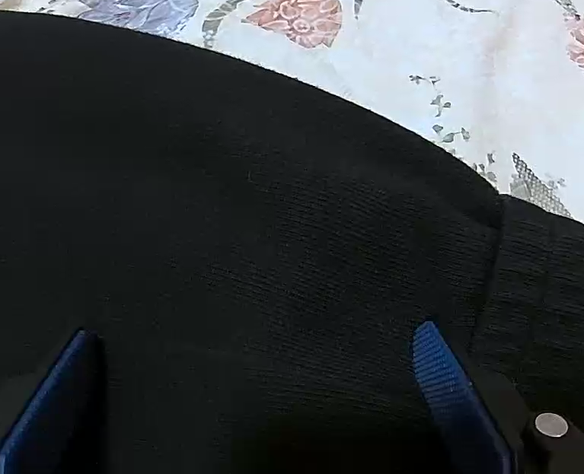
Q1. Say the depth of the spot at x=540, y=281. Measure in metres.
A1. roughly 0.112 m

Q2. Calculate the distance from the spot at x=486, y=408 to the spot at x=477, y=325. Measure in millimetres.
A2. roughly 35 mm

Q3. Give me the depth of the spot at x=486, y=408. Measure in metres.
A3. roughly 0.078 m

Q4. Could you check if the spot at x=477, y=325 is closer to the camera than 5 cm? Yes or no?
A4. no

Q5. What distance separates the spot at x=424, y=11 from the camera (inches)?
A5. roughly 9.0 in

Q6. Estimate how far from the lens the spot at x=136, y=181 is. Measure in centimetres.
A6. roughly 12.9 cm

